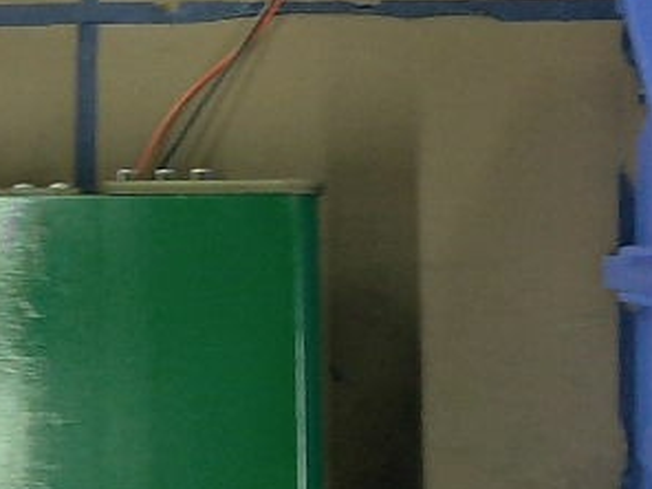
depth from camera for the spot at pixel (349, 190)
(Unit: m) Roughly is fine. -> Approx. 0.45 meters.
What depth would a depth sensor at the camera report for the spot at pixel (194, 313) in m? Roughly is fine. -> Approx. 0.38 meters.
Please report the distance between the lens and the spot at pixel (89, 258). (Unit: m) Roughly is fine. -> Approx. 0.39 meters.
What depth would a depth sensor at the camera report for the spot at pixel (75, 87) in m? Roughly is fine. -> Approx. 0.46 meters.
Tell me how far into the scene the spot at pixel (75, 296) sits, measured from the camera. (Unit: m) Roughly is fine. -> Approx. 0.39 meters.
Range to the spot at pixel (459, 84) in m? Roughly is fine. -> Approx. 0.44 meters.
